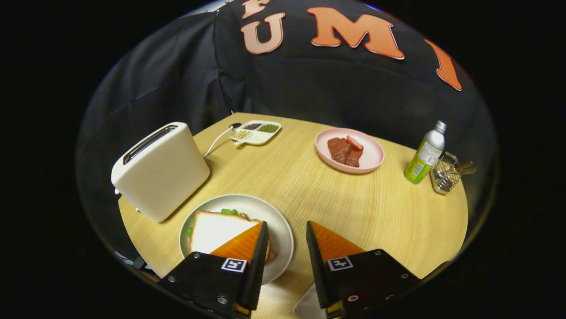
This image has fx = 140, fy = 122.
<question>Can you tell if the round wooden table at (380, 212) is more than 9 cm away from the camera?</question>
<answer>Yep</answer>
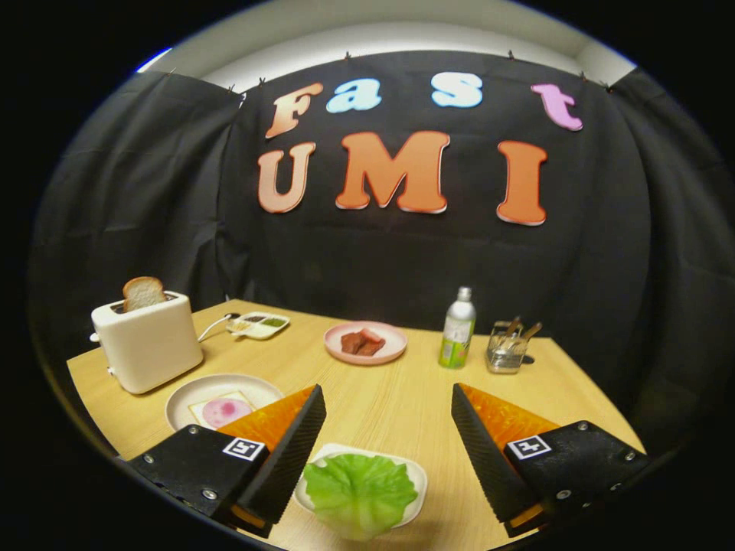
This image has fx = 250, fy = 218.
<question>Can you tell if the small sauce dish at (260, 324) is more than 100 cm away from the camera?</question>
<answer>Nope</answer>
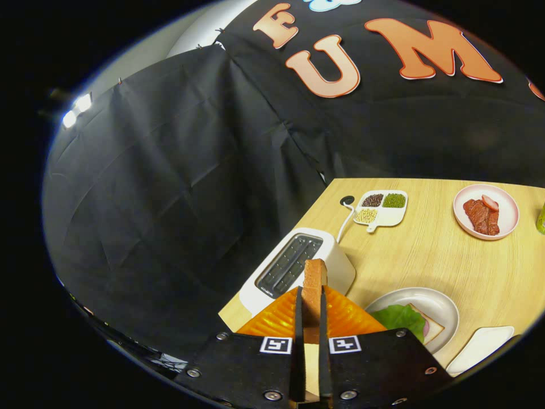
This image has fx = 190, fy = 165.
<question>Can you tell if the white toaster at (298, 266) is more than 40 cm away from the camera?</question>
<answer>Nope</answer>
